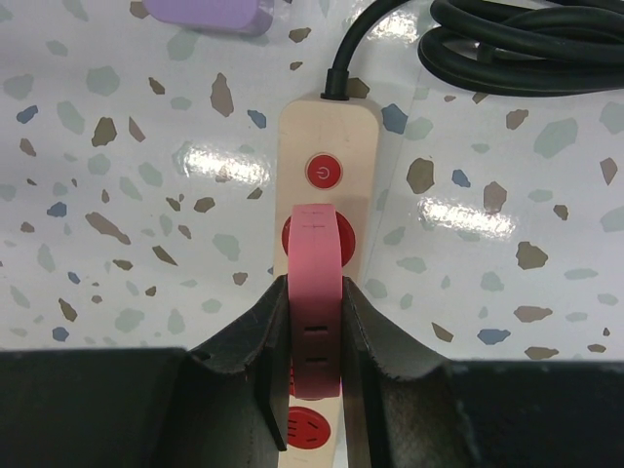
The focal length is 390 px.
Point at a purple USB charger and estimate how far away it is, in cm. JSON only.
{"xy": [244, 17], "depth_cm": 15.4}
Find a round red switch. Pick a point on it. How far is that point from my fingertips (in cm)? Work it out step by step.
Where the fingertips would meet: pixel (316, 286), depth ~ 14.9 cm
Round red switch: pixel (324, 171), depth ~ 17.6 cm
Ahead = object depth - fingertip depth = 17.6 - 14.9 = 2.7 cm
Right of the fingertips ~ 0.3 cm
Down from the fingertips ~ -4.9 cm
Total distance = sqrt(ahead**2 + right**2 + down**2) = sqrt(2.7**2 + 0.3**2 + (-4.9)**2) = 5.6 cm
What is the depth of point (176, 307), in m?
0.259
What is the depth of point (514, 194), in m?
0.200
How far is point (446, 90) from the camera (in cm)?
18.4
